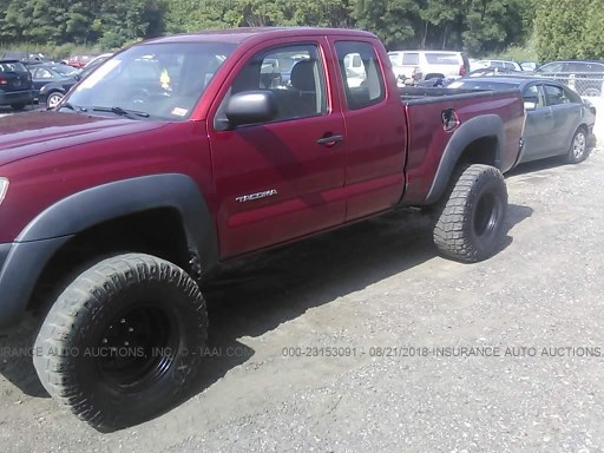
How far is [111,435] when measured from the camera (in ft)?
10.5

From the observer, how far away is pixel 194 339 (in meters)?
3.48

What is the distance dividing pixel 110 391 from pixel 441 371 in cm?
187

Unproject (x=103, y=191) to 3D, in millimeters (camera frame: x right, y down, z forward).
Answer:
(-943, -165, 3070)

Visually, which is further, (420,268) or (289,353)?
(420,268)

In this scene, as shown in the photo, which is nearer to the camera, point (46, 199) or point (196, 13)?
point (46, 199)

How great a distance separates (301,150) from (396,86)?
1271 mm

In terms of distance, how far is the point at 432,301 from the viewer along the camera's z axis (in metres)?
4.86

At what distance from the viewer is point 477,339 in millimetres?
4253

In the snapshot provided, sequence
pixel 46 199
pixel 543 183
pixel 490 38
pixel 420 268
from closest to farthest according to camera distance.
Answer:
pixel 46 199, pixel 420 268, pixel 543 183, pixel 490 38

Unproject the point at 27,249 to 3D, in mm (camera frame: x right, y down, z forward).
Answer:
(-1213, 102, 2853)

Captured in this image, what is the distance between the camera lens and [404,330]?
4.35 meters

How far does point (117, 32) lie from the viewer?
54838mm

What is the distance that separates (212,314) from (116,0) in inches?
2243

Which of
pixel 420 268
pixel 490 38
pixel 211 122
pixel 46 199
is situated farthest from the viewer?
pixel 490 38

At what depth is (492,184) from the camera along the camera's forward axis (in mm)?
5734

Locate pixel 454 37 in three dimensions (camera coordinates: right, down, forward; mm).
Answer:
(11605, -14407, 50094)

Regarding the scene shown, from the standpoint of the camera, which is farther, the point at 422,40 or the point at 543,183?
the point at 422,40

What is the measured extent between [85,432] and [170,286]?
2.71 ft

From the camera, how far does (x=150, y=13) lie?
57.8m

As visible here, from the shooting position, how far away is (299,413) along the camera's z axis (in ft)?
11.1

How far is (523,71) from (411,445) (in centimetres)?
2633

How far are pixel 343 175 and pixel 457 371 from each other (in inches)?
56.1
